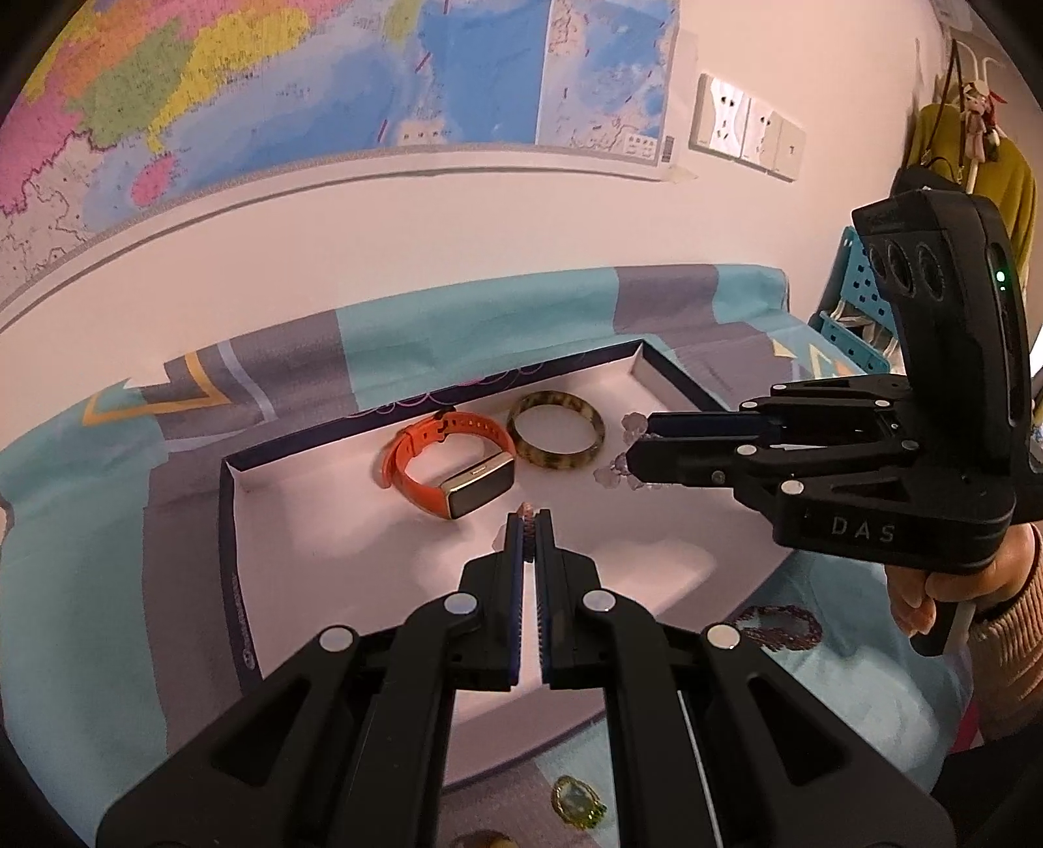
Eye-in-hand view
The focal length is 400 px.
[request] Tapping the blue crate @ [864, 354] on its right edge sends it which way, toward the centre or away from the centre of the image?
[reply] Toward the centre.
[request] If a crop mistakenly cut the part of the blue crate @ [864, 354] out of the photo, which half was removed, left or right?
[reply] Right.
